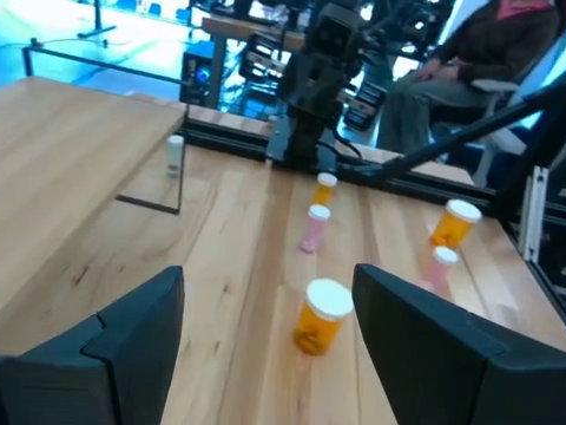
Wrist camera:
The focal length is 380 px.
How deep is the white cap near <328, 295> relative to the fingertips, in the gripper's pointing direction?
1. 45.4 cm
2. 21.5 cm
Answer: 2. 21.5 cm
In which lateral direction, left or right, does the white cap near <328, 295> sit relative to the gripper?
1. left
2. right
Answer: 2. right
